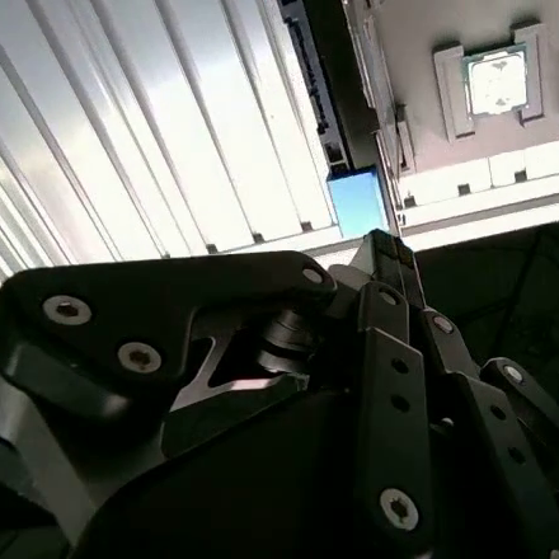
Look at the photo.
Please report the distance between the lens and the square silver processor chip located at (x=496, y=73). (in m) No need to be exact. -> 0.30
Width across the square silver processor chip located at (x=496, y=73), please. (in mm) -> 35
